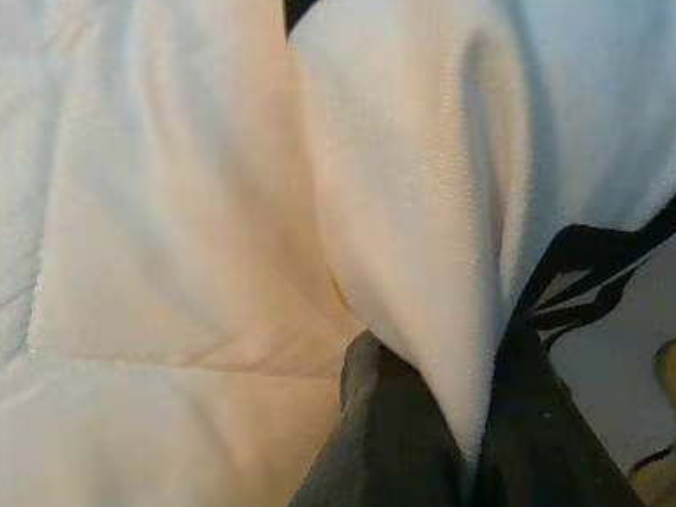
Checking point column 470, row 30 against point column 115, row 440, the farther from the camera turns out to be point column 115, row 440.
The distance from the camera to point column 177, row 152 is 7.3 inches.
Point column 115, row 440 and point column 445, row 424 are 5.1 inches apart.
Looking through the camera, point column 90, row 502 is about 6.8 inches away.
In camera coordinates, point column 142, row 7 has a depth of 8.1 inches.
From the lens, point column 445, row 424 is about 2.6 inches away.
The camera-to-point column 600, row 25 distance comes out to 3.1 inches.
